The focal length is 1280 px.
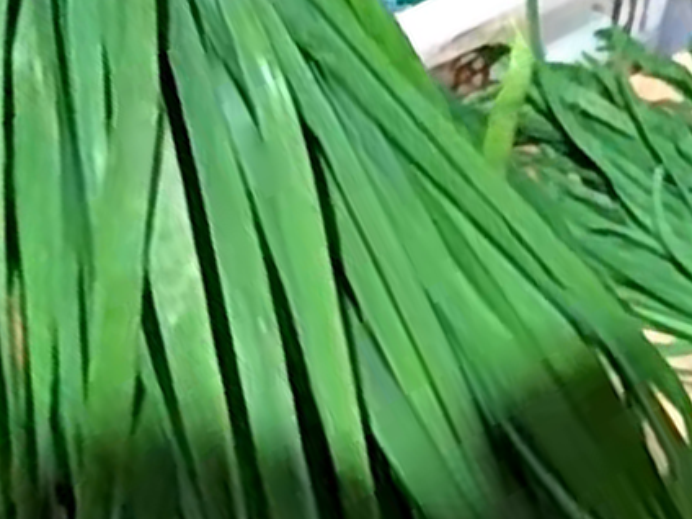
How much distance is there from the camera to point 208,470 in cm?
25.4

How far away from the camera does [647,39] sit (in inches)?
26.38

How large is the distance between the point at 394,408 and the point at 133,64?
91mm

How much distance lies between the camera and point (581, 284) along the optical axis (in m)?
0.310

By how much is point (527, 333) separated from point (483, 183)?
0.037 meters

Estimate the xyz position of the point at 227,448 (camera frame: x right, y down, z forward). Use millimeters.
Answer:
(-21, 35, 252)

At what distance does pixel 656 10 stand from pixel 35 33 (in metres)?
0.452

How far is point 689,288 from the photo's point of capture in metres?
0.560

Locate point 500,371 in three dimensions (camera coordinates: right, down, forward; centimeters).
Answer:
(3.5, 2.6, 29.4)

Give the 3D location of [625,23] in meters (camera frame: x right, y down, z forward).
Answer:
(0.146, -0.123, 0.652)

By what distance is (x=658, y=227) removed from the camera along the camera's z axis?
0.560 m

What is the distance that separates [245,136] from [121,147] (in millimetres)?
24

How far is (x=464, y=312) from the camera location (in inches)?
11.45

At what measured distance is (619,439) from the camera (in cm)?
30.8

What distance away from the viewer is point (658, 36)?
0.674 metres

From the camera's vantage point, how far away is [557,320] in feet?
0.996
